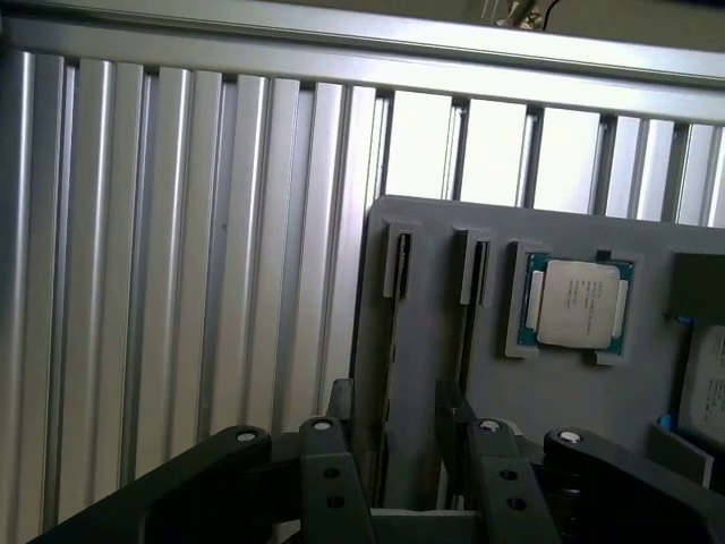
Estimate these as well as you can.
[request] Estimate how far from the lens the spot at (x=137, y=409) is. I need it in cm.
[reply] 24.0 centimetres
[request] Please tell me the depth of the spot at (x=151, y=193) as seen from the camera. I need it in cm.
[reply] 23.3 centimetres
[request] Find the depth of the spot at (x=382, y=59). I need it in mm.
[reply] 230 millimetres
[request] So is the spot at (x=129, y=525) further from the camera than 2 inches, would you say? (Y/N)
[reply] Y
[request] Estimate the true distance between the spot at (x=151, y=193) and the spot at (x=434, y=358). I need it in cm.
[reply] 17.2 centimetres
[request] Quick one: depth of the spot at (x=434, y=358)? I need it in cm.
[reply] 23.2 centimetres
